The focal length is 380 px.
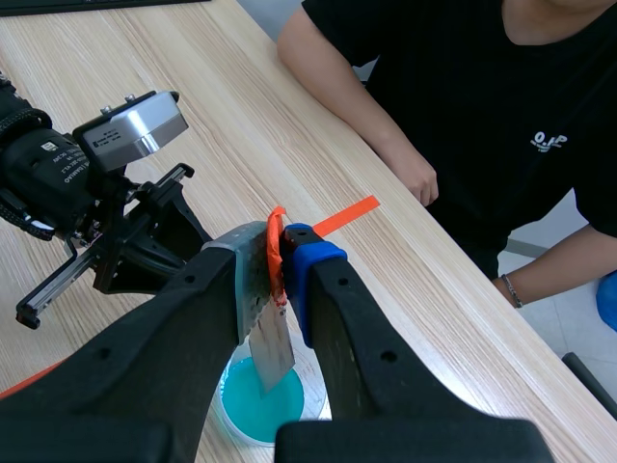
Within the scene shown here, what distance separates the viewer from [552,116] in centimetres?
54.5

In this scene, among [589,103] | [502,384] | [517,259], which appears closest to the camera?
[502,384]

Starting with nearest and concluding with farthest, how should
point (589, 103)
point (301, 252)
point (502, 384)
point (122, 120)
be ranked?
point (301, 252) < point (122, 120) < point (502, 384) < point (589, 103)

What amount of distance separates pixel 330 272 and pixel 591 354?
1917 mm

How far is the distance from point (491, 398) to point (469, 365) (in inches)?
1.74

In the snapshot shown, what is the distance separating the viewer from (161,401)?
0.232ft

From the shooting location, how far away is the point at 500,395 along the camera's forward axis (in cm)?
46.0

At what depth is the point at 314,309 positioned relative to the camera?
9.8 cm

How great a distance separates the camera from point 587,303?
1.687 m

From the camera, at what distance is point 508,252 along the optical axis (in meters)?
1.496

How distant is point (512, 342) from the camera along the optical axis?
0.505 metres

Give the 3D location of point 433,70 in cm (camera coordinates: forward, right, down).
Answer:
(58.7, 18.6, -24.9)

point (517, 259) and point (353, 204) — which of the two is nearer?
point (353, 204)

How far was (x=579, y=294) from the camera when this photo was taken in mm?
1702

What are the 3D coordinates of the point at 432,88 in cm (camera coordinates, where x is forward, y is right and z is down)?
(60.1, 18.9, -22.6)

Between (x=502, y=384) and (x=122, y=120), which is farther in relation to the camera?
(x=502, y=384)

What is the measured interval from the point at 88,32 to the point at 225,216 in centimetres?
38.0

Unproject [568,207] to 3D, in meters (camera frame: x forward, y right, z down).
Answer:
(1.252, 0.852, -0.073)

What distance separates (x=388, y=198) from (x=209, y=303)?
506mm

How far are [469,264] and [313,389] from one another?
29.8cm

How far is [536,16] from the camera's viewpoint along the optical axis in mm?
488

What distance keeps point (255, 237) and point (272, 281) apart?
0.019m

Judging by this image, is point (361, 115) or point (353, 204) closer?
point (353, 204)
